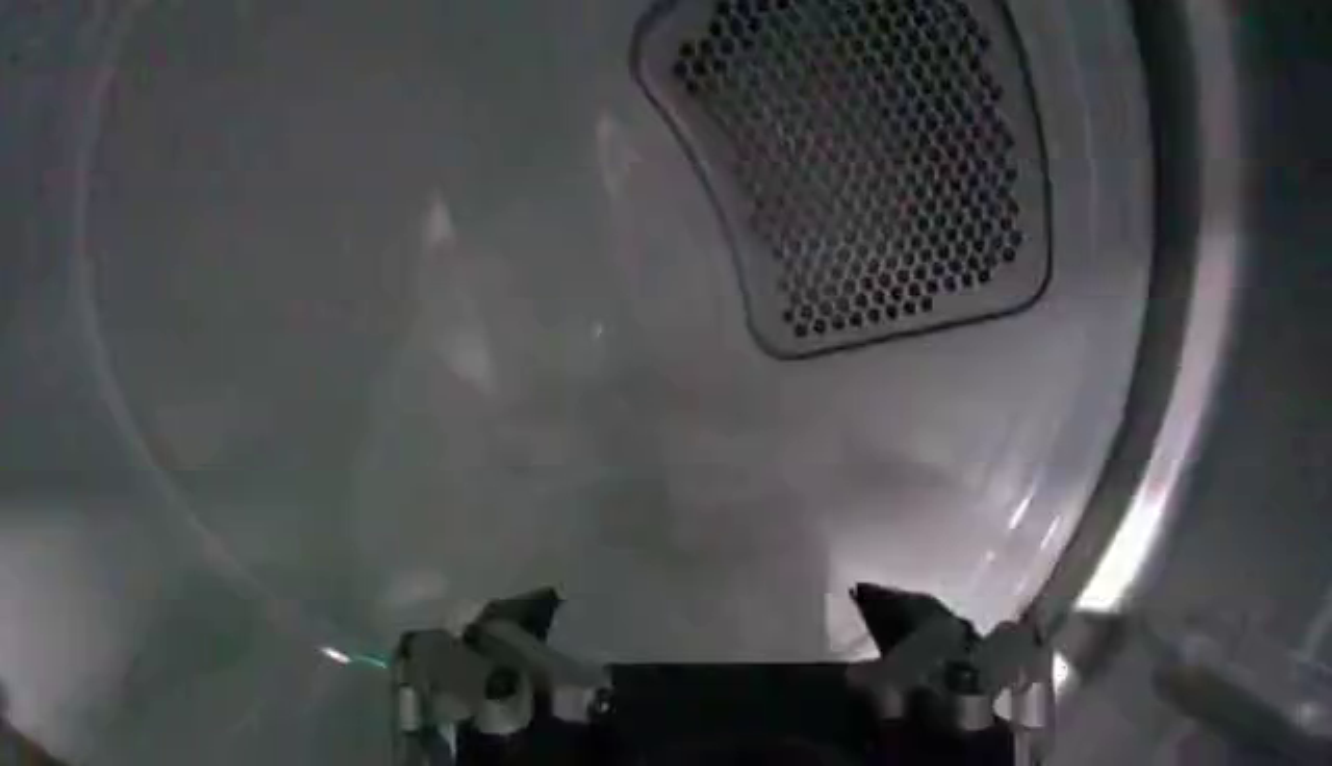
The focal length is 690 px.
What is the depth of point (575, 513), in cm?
37.1
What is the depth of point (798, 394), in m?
0.371
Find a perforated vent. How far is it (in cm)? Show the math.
Pixel: (854, 105)
Opposite edges: (711, 184), (1034, 119)
Span in pixels = √((1034 - 711)² + (184 - 119)²) = 329 px
Actual span ≈ 17.0 cm
Distance = focal length × actual span / span in pixels = 690 × 17.0 / 329 = 35.7 cm
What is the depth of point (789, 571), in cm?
38.7
